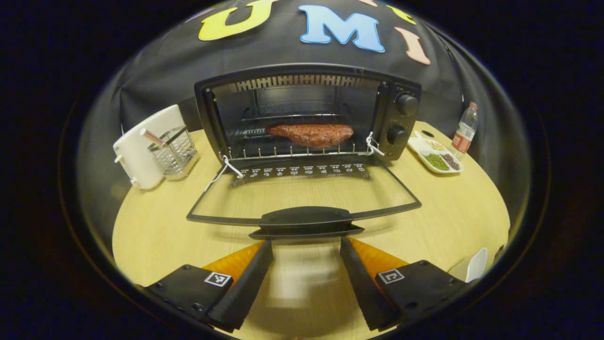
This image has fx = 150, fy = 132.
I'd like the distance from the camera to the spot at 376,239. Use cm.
17.5 cm.
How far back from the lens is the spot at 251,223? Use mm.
143 mm.
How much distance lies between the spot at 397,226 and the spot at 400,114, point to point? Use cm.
20.5 cm.
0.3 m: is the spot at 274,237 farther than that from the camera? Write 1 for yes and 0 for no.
0
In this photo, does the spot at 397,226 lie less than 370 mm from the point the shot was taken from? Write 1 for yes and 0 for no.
1
